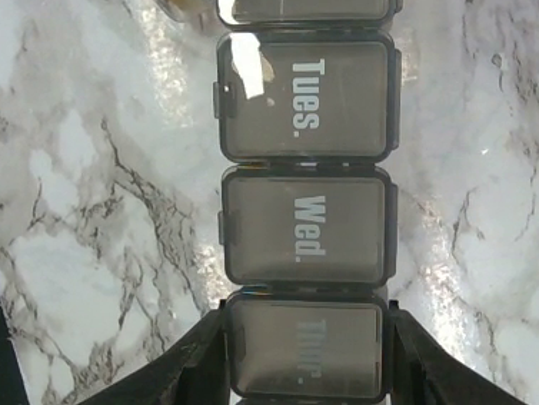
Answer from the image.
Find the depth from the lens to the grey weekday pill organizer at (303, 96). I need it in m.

The grey weekday pill organizer at (303, 96) sits about 0.120 m away.

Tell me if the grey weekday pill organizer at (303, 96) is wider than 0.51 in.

Yes.

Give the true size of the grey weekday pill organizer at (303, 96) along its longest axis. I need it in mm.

Maybe 40 mm.

